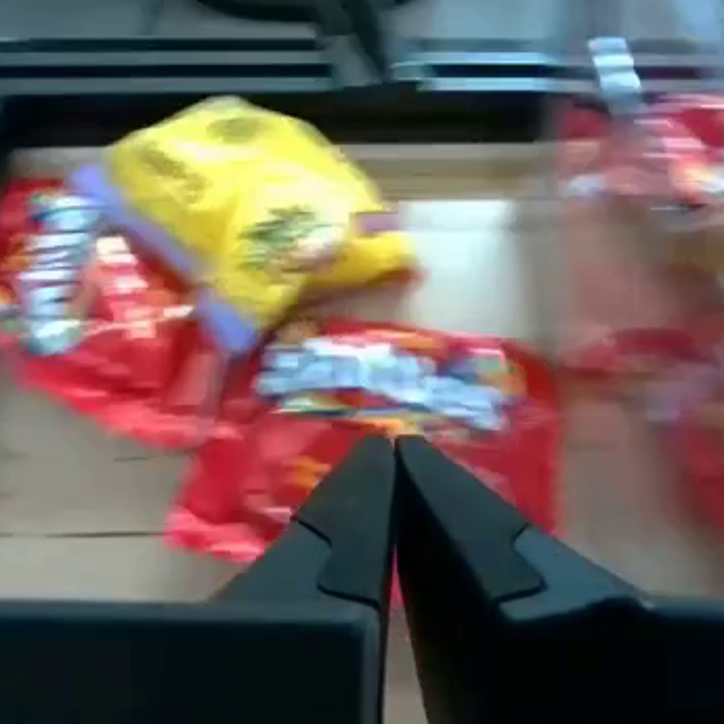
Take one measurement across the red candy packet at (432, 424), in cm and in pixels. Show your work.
Real size ≈ 8.2 cm
Edges: (202, 448), (557, 412)
Size in pixels = √((557 - 202)² + (448 - 412)²) = 357 px
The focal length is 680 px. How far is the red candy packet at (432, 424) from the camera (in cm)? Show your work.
Depth = focal length × real size / size in pixels = 680 × 8.2 / 357 = 15.6 cm
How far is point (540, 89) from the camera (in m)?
0.210
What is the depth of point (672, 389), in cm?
16.2
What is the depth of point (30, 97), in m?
0.197
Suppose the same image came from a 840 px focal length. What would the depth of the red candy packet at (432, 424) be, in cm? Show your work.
Depth = focal length × real size / size in pixels = 840 × 8.2 / 357 = 19.3 cm
